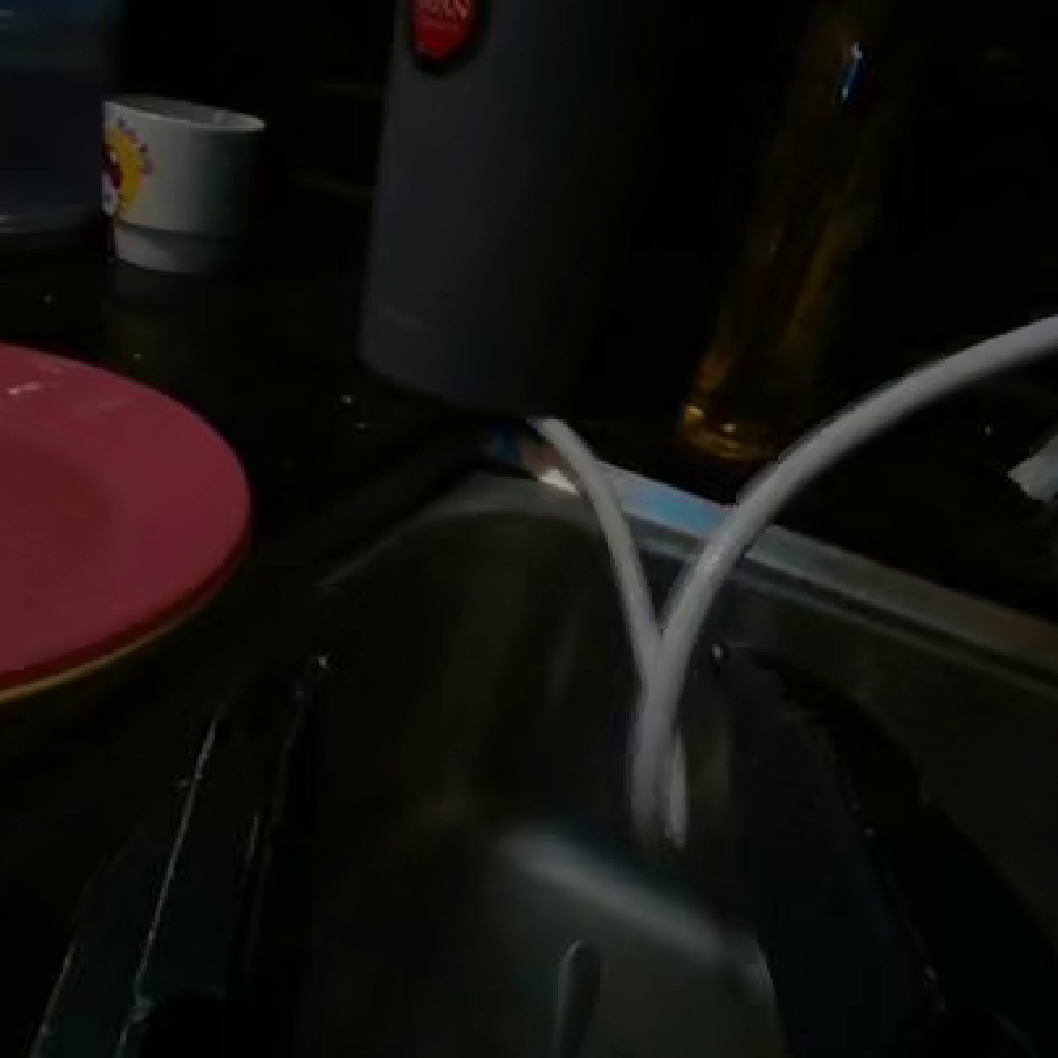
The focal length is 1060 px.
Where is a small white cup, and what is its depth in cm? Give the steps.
Position in the image: (176, 179)
Opposite edges: (103, 173), (250, 201)
Span in pixels = sqrt((250 - 103)^2 + (201 - 173)^2) = 150 px
Physical span ≈ 7.8 cm
Depth = focal length * physical span / span in pixels = 1060 * 7.8 / 150 = 55.1 cm
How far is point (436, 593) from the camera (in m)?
0.45
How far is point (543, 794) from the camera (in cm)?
51.3
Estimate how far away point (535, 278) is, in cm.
45.6
